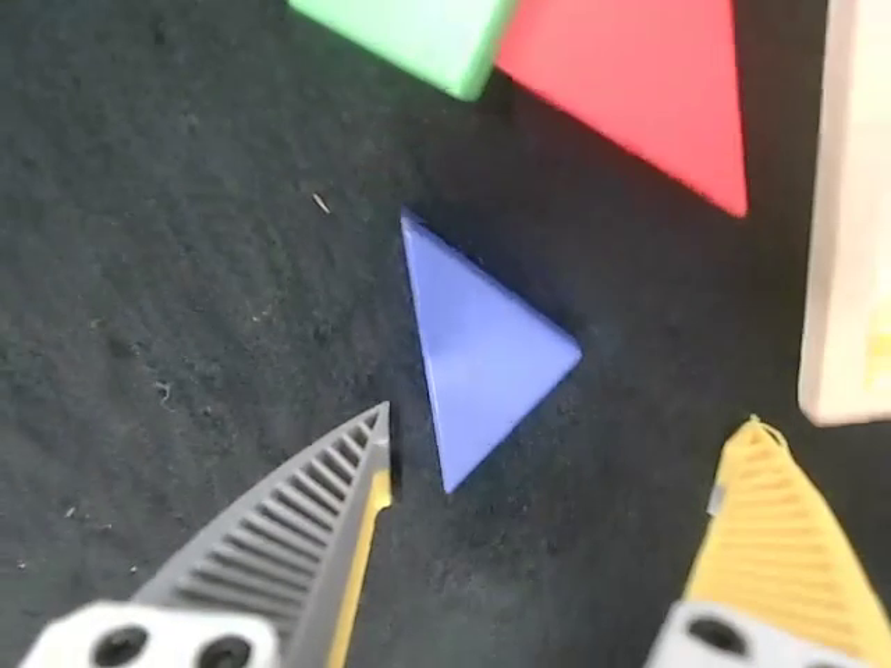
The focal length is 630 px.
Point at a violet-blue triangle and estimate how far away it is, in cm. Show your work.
Position in the image: (481, 350)
Edges: (422, 352), (562, 329)
Size in pixels = sqrt((562 - 422)^2 + (352 - 329)^2) = 142 px
Actual size ≈ 3.0 cm
Distance = focal length * actual size / size in pixels = 630 * 3.0 / 142 = 13.3 cm
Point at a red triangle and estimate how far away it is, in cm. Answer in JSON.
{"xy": [641, 77], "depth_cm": 11.4}
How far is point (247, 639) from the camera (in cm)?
7.2
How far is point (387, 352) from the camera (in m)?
0.15
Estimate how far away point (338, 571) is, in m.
0.10
